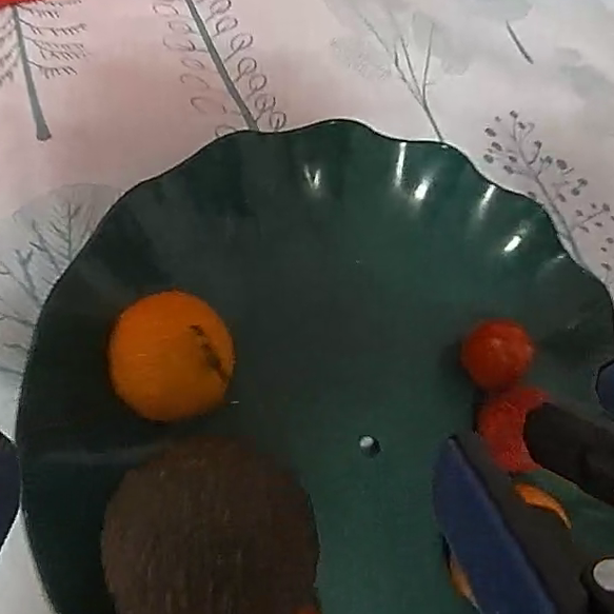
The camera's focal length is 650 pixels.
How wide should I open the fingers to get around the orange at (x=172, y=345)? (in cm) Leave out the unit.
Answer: 4
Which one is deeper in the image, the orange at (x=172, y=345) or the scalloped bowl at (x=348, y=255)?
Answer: scalloped bowl
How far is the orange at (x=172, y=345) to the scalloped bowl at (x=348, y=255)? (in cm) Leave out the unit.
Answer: 9
